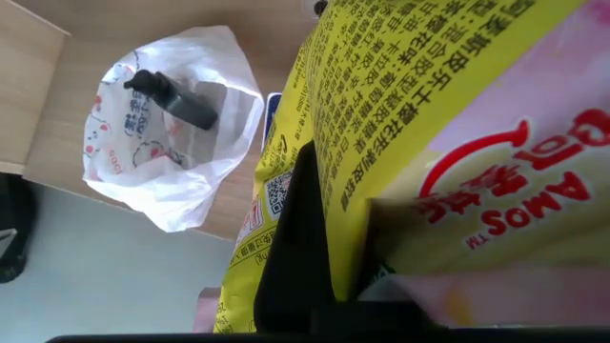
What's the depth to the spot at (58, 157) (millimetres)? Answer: About 613 millimetres
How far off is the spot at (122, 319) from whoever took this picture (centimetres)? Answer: About 132.5 centimetres
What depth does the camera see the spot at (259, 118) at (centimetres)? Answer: About 45.3 centimetres
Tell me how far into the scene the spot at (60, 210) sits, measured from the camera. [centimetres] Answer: About 157.3 centimetres
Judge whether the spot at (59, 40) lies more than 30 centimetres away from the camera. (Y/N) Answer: Y
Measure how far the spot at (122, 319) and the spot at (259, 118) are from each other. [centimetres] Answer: About 133.7 centimetres
